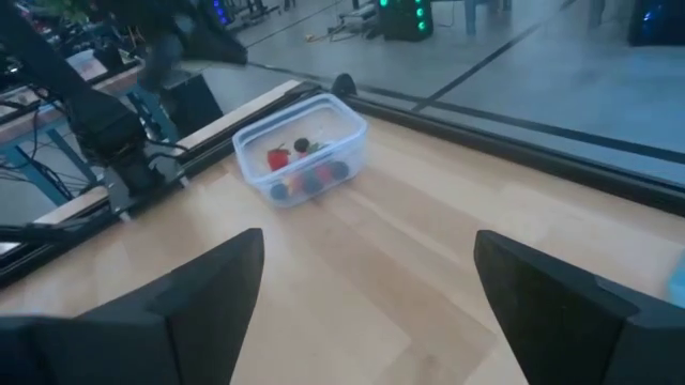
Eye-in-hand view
pixel (444, 61) z distance from camera: 285 cm
closer to viewer pixel (29, 142) vs pixel (356, 67): pixel (29, 142)
farther-by pixel (214, 106) vs pixel (128, 244): 211 cm
camera range to pixel (356, 262): 37 cm
dist pixel (128, 244) to pixel (444, 61): 286 cm
